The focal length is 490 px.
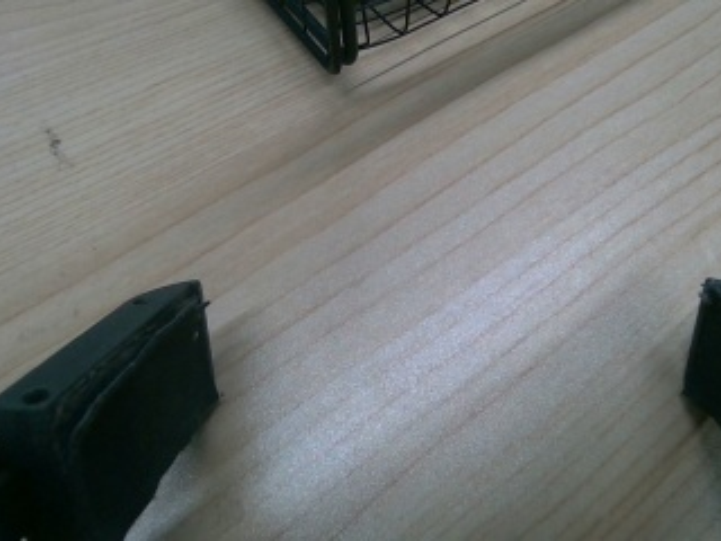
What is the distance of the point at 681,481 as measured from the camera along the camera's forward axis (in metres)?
0.084

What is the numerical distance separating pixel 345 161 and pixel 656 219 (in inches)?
2.95

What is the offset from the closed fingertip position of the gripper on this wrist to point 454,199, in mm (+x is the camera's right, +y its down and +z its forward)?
(4, -24, 2)

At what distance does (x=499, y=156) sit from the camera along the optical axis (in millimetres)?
119

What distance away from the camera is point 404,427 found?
0.304 feet

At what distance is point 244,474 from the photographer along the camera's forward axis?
0.092m

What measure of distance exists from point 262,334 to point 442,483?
46 millimetres

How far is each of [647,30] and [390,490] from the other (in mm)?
143

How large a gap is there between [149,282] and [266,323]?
2.9 cm

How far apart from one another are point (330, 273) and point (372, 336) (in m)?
0.017

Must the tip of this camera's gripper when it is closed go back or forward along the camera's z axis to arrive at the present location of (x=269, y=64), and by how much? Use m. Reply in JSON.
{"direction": "forward", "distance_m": 0.027}

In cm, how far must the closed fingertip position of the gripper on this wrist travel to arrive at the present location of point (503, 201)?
2.8

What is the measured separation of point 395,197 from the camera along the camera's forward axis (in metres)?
0.116

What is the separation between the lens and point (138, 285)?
0.364 feet

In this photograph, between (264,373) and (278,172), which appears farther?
(278,172)

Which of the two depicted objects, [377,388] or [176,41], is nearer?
[377,388]

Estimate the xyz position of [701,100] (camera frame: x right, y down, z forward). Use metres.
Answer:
(0.091, -0.045, 0.123)

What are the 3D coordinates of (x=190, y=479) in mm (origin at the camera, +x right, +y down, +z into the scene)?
(-31, 38, 92)

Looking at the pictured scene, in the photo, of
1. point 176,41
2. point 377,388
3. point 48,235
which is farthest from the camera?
point 176,41

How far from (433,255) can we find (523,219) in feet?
0.076

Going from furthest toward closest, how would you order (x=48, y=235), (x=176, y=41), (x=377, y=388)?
(x=176, y=41)
(x=48, y=235)
(x=377, y=388)

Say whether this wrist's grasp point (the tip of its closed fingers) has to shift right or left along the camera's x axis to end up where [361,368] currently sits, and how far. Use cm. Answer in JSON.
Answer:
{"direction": "left", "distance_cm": 1.8}

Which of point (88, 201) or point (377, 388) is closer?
point (377, 388)

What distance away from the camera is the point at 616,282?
0.102 metres

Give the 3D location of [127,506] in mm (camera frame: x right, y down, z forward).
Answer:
(-31, 32, 68)

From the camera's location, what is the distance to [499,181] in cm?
11.6

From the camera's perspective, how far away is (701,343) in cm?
7.7
